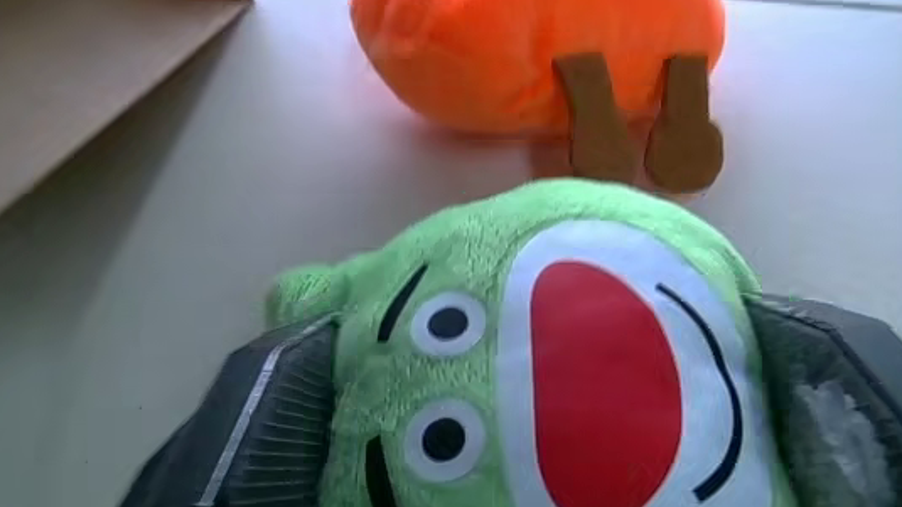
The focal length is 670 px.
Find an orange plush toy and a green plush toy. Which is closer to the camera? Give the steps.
Orange plush toy: pixel (520, 21), depth ≈ 15.1 cm
Green plush toy: pixel (553, 452), depth ≈ 7.7 cm
Depths: 7.7 < 15.1
Closer to the camera: green plush toy
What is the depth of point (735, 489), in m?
0.076
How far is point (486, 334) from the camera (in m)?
0.086
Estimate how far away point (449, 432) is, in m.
0.080
